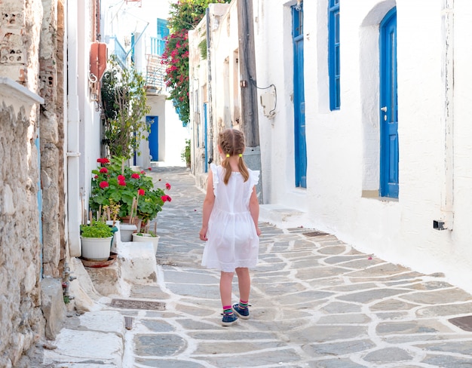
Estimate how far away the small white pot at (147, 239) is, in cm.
745.7
